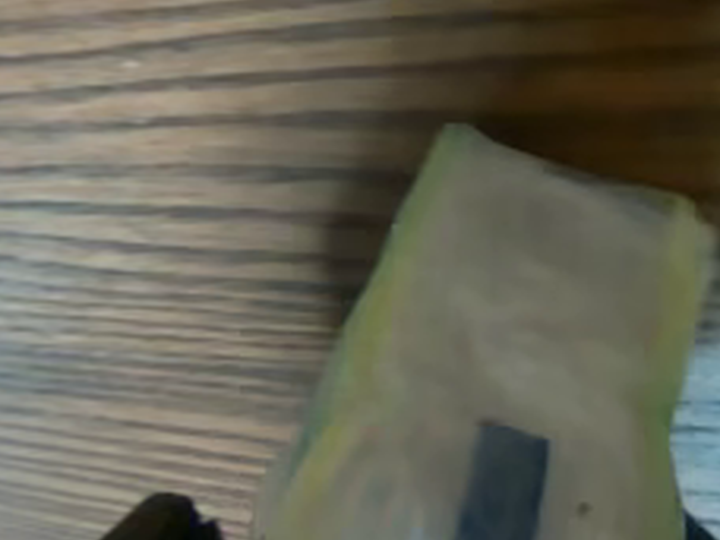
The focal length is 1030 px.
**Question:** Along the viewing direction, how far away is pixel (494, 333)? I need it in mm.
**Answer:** 83 millimeters

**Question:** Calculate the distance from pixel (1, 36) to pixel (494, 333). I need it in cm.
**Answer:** 7.0 centimeters

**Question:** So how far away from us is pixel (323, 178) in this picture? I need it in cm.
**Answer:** 11.1 centimeters

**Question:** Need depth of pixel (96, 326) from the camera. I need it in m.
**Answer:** 0.144 meters

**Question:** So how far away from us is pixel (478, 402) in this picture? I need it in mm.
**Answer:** 80 millimeters

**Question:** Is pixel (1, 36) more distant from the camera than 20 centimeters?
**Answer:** no

